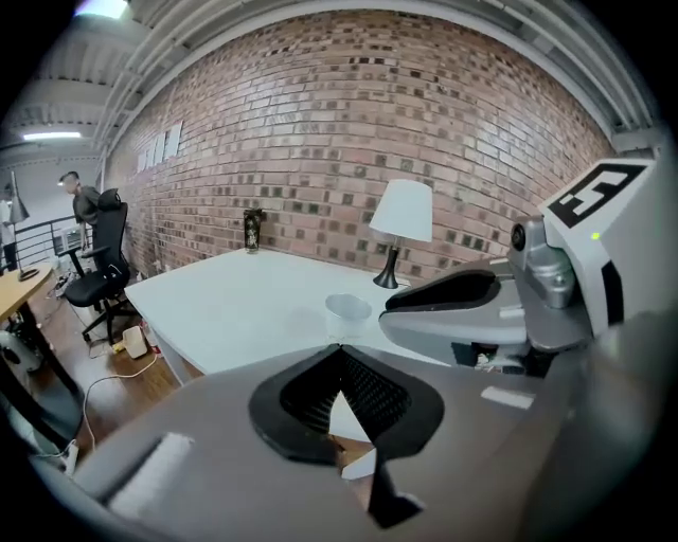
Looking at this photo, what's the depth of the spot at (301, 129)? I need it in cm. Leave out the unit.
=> 58.6
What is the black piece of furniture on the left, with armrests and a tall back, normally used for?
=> Sitting at a desk
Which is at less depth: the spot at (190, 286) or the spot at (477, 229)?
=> spot at (190, 286)
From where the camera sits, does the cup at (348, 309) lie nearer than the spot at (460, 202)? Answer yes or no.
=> yes
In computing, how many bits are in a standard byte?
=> Eight bits
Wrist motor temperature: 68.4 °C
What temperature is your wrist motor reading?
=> 68.4 °C
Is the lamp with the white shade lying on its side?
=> No, it is standing upright on the table.
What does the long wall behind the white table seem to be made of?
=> It seems to be made of bricks.
